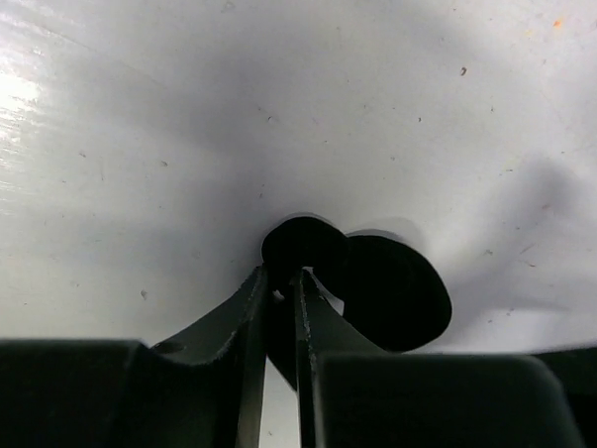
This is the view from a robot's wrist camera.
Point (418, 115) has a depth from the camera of 14.6 centimetres.
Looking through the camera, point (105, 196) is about 11.8 centimetres away.
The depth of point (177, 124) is 11.6 centimetres.
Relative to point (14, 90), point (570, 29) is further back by 5.4 centimetres.
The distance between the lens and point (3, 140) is 10.1 centimetres.
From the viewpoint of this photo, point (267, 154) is 13.1 centimetres away.
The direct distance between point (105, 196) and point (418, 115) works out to 11.2 centimetres.
